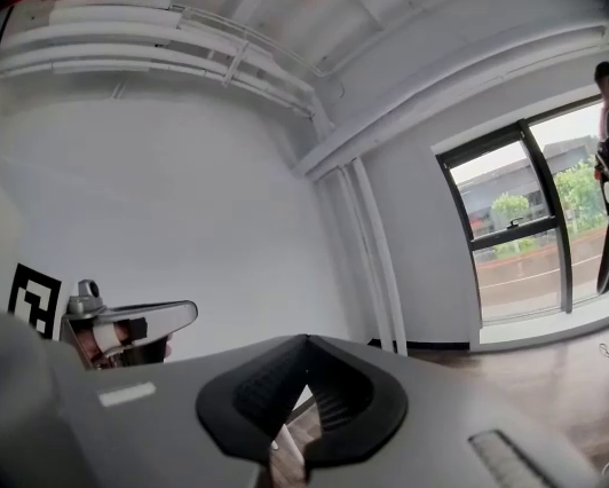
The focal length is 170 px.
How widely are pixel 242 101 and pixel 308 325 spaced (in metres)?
2.184

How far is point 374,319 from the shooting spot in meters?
1.561

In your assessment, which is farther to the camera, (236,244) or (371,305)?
(371,305)

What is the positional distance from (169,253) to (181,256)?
63mm

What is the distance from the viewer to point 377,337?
1551mm

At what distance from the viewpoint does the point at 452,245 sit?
1.043 m

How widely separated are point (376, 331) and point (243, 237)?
153.4 cm

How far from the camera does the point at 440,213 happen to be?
109.5 cm

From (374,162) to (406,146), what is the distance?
1.030ft

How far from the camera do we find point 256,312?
1.015 meters

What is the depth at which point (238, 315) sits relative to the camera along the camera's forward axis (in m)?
0.940

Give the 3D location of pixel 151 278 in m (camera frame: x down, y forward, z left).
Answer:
(0.170, 0.704, 0.774)

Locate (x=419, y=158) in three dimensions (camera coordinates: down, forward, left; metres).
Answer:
(-0.697, 1.157, -0.920)

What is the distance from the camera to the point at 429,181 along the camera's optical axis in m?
1.126

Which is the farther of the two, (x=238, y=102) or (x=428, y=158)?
(x=238, y=102)

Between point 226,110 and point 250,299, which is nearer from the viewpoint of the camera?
point 250,299

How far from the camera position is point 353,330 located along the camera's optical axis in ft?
4.982

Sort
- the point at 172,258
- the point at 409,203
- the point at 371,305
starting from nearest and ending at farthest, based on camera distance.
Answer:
the point at 172,258
the point at 409,203
the point at 371,305

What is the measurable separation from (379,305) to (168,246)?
1.569 m

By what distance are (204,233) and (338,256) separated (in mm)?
1194

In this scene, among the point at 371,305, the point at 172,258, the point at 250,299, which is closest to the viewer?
the point at 172,258

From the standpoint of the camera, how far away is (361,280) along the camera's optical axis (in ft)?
5.404

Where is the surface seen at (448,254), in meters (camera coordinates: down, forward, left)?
(0.075, 1.068, -1.080)
